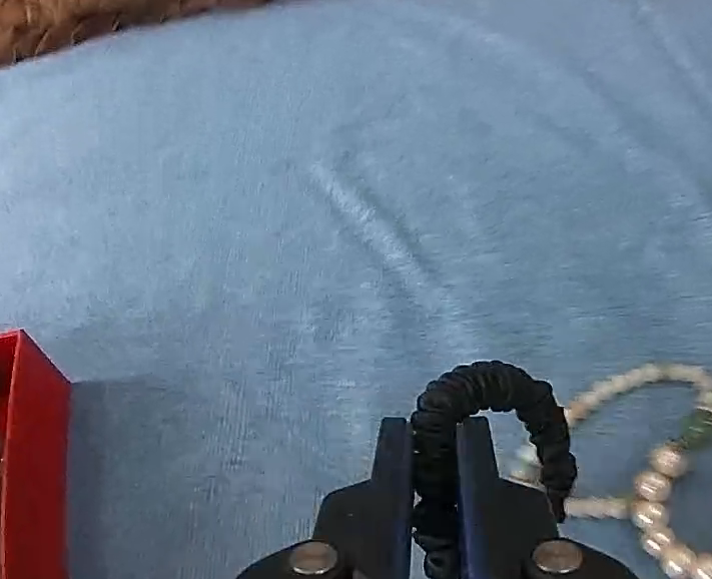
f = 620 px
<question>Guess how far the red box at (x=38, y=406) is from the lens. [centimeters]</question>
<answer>17.7</answer>
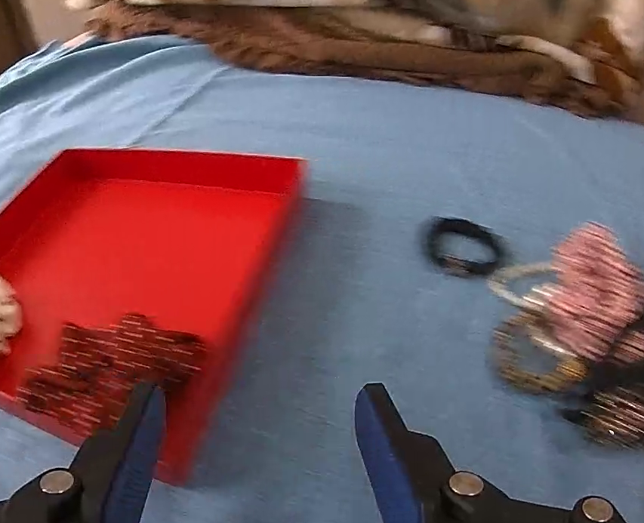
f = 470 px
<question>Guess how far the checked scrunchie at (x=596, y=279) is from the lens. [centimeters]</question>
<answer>24.1</answer>
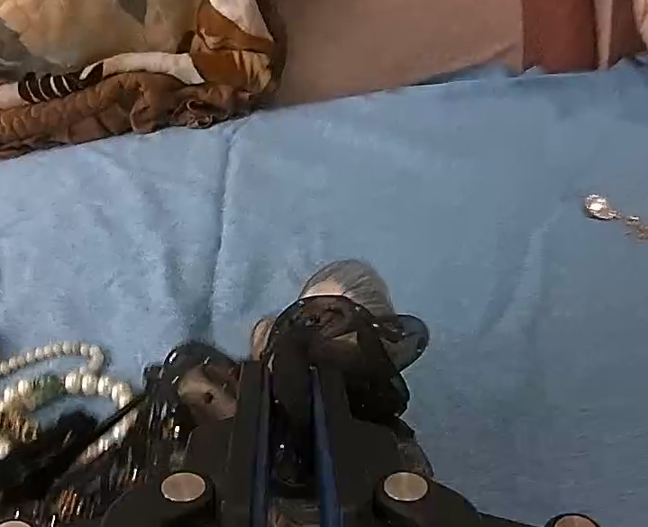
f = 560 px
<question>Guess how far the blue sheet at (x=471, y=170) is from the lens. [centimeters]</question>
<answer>37.3</answer>
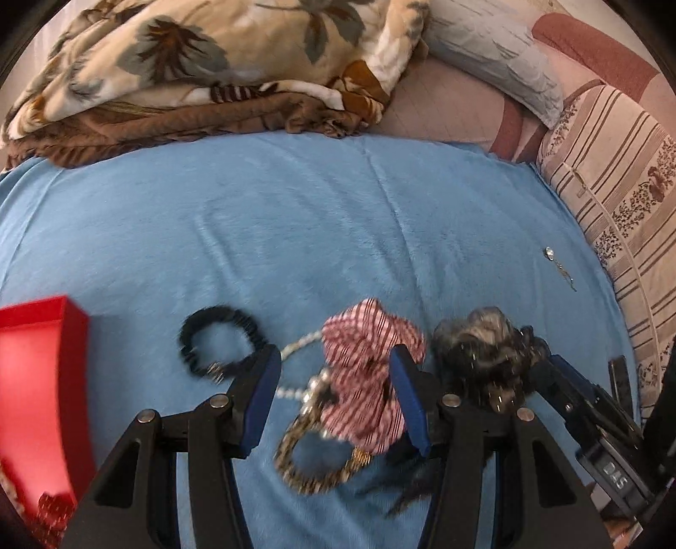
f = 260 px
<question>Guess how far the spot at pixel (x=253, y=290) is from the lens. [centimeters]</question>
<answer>17.9</answer>
